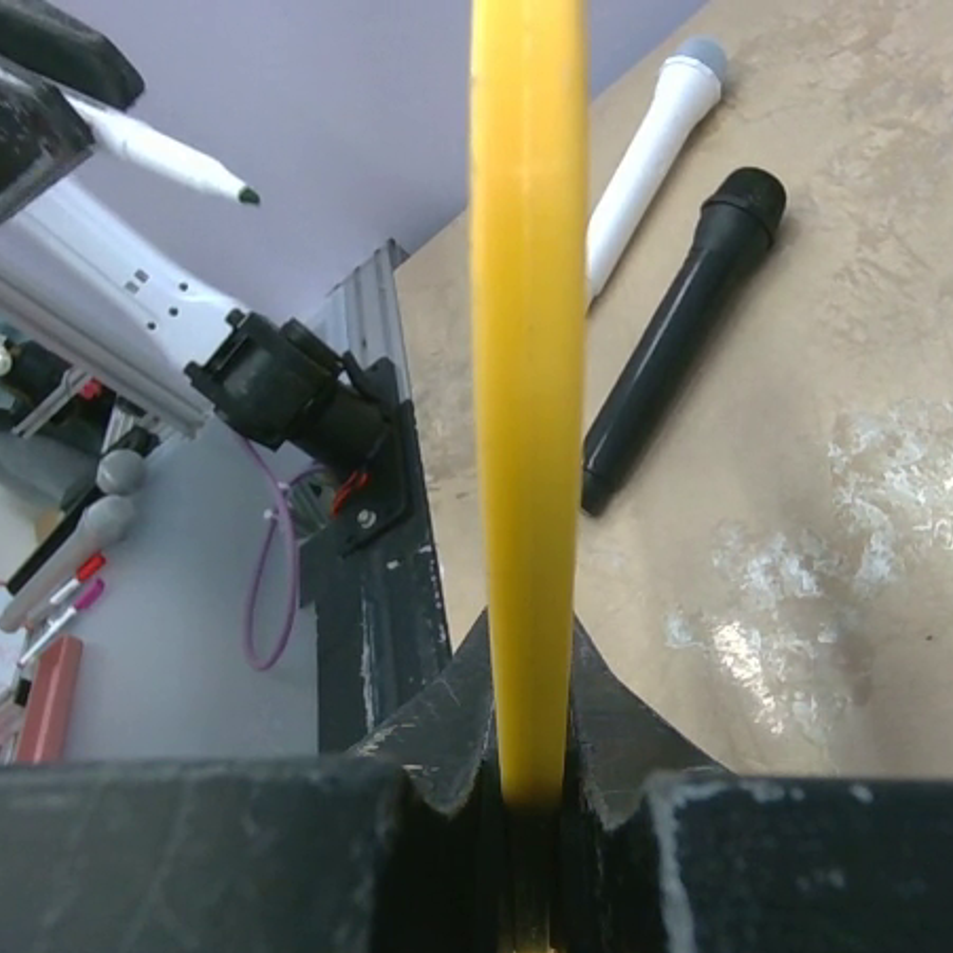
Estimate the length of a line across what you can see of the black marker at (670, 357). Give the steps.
Actual span ≈ 23.0 cm
Edges: (591, 515), (764, 171)
Apparent span = sqrt((764 - 591)^2 + (515 - 171)^2) = 385 px
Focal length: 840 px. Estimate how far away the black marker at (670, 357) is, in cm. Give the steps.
Depth = focal length * actual span / apparent span = 840 * 23.0 / 385 = 50.2 cm
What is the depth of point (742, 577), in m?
0.413
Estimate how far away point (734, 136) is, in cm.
59.7
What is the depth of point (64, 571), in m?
0.917
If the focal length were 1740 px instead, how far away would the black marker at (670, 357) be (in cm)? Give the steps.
Depth = focal length * actual span / apparent span = 1740 * 23.0 / 385 = 103.9 cm
